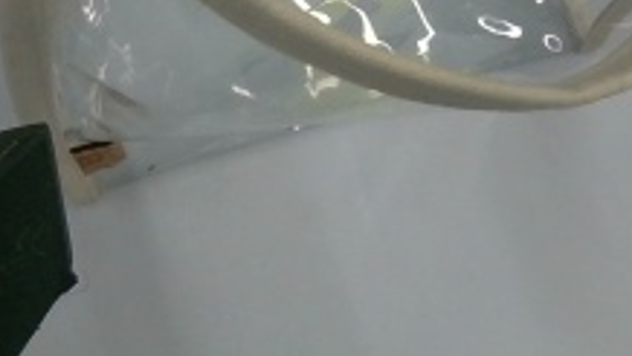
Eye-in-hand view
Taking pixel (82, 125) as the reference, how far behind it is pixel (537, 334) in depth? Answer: 0.05 m.
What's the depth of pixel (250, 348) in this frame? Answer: 0.28 m.
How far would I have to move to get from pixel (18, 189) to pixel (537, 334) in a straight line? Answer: 0.26 m.
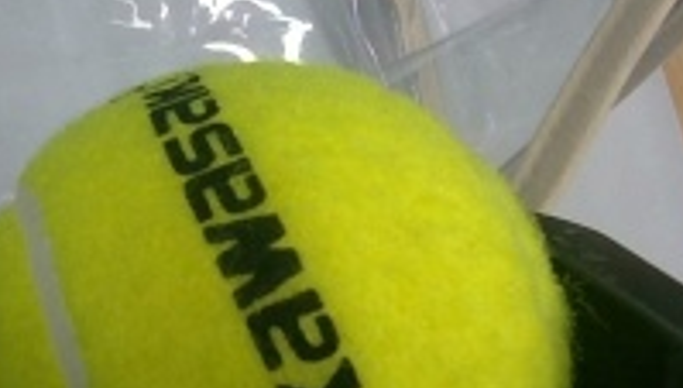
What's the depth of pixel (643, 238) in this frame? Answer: 0.37 m.
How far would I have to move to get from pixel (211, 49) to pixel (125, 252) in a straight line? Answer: 0.28 m.
